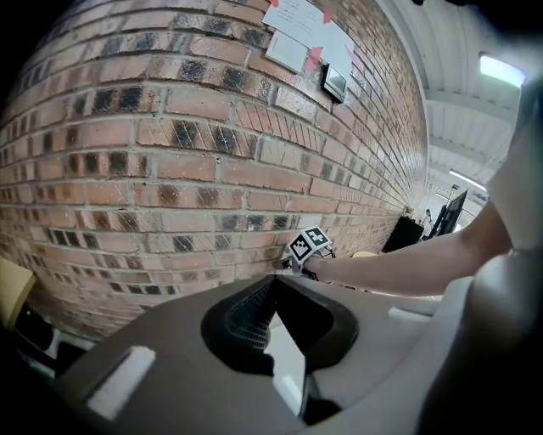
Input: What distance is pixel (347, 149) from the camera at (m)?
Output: 0.376
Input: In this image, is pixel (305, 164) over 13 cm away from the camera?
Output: yes
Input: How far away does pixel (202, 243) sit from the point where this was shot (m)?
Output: 0.297
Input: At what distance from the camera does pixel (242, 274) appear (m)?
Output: 0.414
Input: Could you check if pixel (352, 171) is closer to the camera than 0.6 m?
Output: yes
